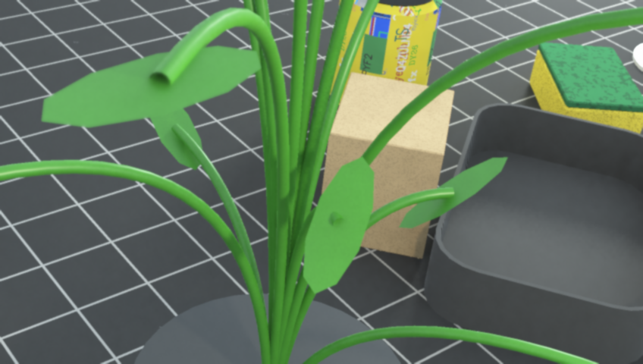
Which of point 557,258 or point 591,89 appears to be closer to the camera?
point 557,258

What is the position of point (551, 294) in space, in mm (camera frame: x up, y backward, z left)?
(-66, -576, -134)

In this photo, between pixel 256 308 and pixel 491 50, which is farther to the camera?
pixel 256 308

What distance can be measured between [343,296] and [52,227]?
19.6 cm

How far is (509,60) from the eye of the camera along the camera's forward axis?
0.918 metres

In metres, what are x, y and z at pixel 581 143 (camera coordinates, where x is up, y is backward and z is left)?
(0.029, -0.756, -0.199)

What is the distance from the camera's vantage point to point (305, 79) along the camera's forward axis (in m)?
0.328

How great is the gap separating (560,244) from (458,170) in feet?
0.294

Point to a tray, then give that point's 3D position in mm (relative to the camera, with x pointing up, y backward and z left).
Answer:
(547, 236), at (-38, -690, -157)

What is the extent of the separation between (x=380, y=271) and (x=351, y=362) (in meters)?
0.222

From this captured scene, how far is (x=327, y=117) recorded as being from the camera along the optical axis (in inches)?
13.96

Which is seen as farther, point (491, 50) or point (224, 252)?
point (224, 252)

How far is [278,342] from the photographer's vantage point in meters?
0.387

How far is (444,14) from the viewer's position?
987 millimetres

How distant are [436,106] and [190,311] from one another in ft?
0.916

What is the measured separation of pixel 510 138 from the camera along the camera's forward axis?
0.770 m

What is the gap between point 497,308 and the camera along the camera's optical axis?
59.3 centimetres

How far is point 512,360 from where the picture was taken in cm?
58.8
